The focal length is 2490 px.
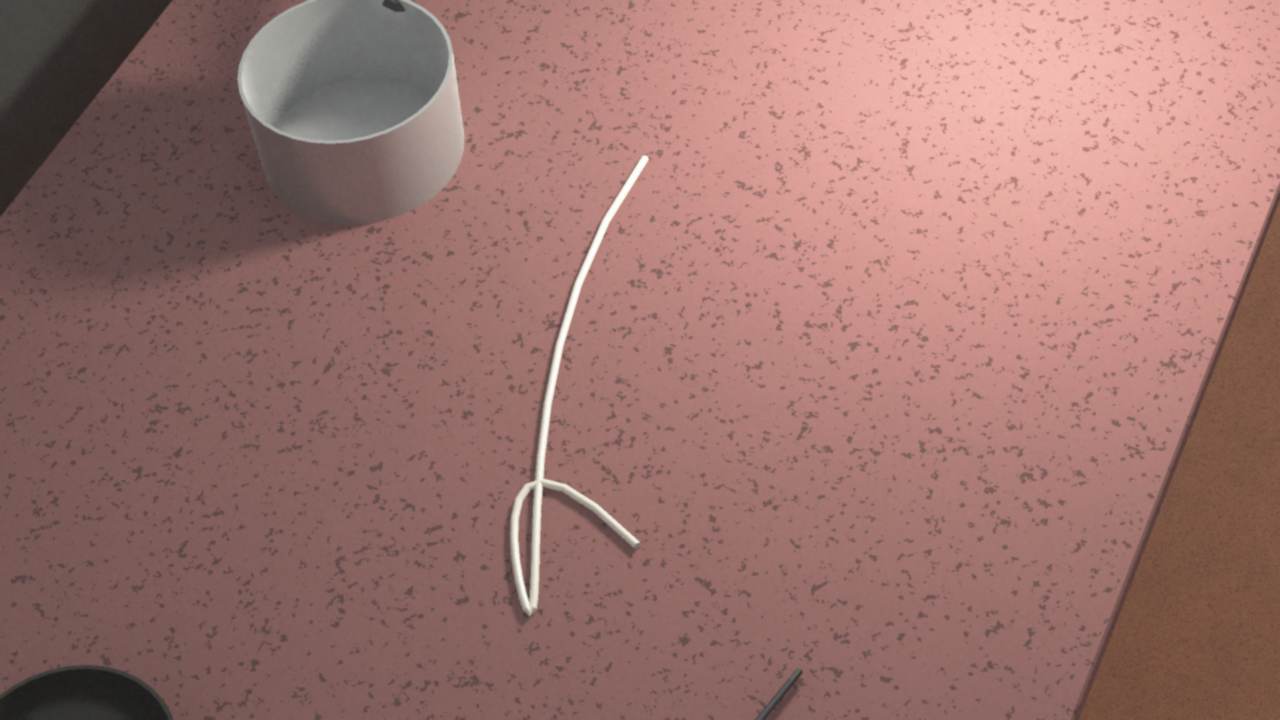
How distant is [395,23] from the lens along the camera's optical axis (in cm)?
202.1

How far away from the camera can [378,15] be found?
2020mm

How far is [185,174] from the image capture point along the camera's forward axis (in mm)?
2023

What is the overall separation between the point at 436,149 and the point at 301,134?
5.62 inches

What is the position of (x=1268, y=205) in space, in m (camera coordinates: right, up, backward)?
(0.486, 0.119, -1.923)

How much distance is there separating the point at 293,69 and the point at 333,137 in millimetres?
65

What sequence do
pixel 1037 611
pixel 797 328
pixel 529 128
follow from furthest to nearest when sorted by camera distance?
pixel 529 128 → pixel 797 328 → pixel 1037 611

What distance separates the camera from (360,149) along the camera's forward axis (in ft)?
6.263

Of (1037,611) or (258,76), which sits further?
(258,76)

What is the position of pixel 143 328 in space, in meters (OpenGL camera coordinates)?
(-0.383, 0.024, -1.922)

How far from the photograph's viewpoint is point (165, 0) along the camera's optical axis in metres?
2.367

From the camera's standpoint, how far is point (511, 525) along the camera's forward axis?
1774 millimetres

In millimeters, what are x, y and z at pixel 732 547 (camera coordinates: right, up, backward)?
(65, -132, -1756)

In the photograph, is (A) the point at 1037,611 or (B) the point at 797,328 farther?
(B) the point at 797,328

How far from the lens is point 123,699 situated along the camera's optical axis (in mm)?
1677

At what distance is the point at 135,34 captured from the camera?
233.5 cm

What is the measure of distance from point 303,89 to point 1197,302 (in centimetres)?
74.4

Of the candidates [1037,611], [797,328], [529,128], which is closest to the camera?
[1037,611]

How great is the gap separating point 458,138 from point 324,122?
0.411ft

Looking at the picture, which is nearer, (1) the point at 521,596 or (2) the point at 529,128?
(1) the point at 521,596

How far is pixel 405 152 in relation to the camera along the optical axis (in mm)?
1931

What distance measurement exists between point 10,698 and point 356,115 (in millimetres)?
604

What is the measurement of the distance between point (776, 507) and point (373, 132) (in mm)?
501
